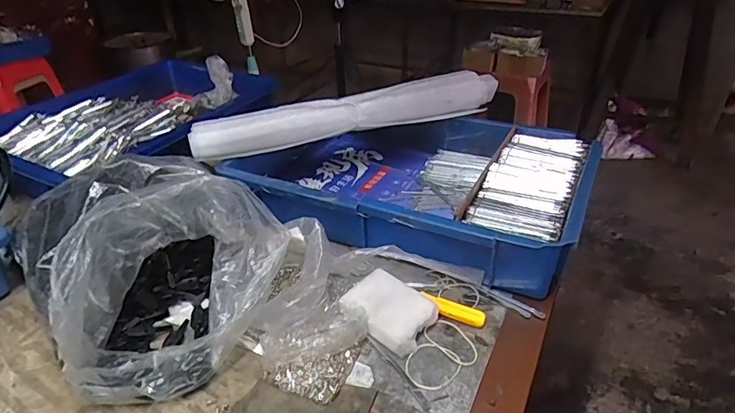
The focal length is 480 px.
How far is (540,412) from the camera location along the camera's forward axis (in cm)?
104.4

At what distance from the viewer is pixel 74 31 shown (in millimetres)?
2038

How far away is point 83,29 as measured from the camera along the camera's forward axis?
2.052 m

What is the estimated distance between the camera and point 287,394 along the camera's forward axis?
0.405 metres

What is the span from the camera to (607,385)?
43.31 inches

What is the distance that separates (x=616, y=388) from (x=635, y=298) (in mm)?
314

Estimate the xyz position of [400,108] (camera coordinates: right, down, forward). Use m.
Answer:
(0.045, -0.134, 0.655)

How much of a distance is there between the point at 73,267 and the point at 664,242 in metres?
1.589

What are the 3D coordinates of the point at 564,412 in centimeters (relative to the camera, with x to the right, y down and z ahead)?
(43.2, 45.1, 104.8)

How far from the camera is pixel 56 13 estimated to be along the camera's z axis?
6.444 feet

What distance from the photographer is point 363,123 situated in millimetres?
642

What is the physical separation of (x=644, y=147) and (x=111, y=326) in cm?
200.2

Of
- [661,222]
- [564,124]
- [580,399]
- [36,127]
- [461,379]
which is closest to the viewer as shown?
[461,379]

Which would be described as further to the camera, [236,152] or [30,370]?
[236,152]

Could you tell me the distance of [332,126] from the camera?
62.5cm

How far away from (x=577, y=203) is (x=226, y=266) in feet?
1.205

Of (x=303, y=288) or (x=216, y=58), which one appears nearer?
(x=303, y=288)

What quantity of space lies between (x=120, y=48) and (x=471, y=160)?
201.1 centimetres

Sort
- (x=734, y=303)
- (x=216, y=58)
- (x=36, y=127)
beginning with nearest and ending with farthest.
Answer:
(x=36, y=127)
(x=216, y=58)
(x=734, y=303)

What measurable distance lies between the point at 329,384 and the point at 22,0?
2.209 metres

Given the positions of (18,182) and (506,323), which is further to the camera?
(18,182)

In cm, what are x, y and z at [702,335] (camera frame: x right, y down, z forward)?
(83.4, 32.1, 119.3)

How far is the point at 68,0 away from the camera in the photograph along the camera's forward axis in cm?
196.6
